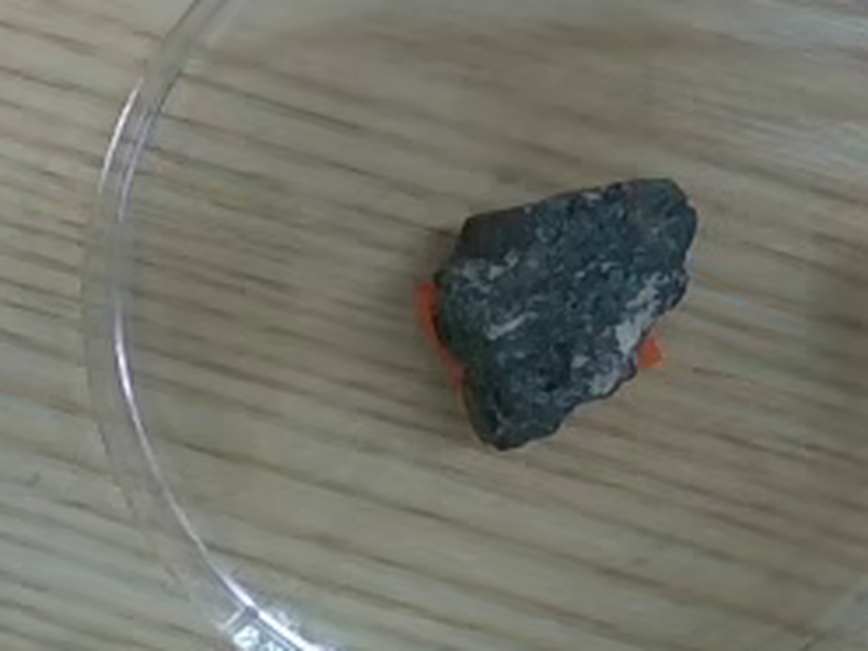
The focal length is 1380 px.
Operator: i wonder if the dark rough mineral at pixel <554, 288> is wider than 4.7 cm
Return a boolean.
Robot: False
